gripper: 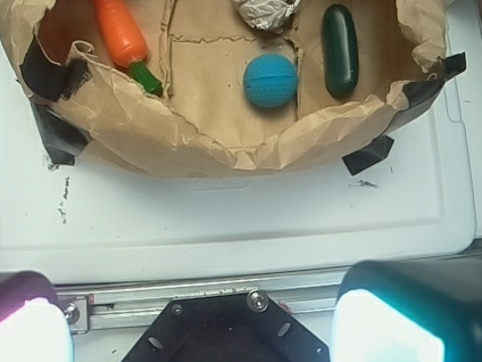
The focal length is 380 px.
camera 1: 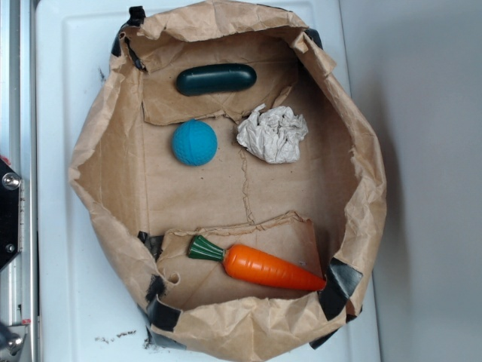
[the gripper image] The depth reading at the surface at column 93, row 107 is 7 inches.
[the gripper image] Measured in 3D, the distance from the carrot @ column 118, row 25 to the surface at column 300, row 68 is 6 inches.
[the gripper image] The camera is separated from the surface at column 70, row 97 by 7 inches.
